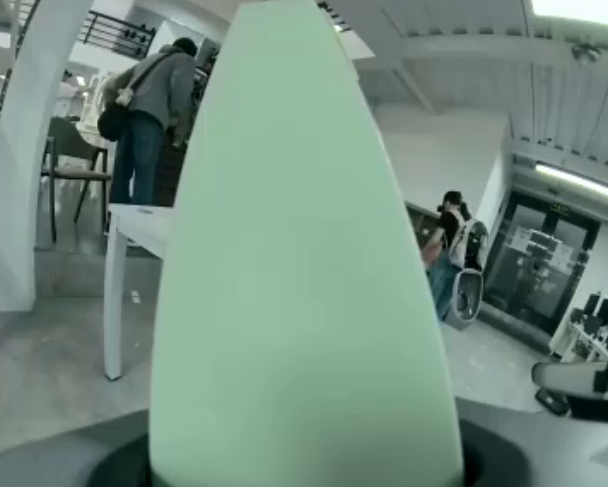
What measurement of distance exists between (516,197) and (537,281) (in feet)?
5.623

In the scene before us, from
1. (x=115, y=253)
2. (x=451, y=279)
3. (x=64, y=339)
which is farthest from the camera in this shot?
(x=451, y=279)

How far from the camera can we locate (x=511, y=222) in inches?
173.53

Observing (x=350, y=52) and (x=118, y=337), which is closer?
(x=118, y=337)

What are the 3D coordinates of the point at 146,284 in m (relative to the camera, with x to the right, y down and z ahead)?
(-1.162, 0.284, 1.698)

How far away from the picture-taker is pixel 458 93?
8.892 ft

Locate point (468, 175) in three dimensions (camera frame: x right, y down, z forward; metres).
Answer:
(1.979, -0.858, 2.798)

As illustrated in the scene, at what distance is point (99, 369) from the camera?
35.46 inches

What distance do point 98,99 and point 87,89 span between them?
0.604 meters

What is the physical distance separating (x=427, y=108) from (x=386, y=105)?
0.747m

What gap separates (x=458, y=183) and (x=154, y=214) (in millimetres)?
3216

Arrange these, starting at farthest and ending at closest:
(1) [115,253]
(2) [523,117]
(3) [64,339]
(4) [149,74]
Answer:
(2) [523,117] > (4) [149,74] > (3) [64,339] > (1) [115,253]

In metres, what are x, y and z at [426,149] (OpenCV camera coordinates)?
(1.607, -1.268, 3.181)

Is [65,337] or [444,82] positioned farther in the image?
[444,82]

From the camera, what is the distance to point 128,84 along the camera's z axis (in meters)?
1.329

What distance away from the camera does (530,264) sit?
4.089 m

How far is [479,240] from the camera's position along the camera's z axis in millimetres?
1798

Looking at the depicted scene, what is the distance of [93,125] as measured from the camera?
251.2 cm

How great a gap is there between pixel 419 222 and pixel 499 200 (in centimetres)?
194.1

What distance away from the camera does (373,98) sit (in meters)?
3.775

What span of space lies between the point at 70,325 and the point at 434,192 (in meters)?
3.696

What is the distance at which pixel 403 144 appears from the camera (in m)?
3.399

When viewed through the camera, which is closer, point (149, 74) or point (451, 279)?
point (149, 74)
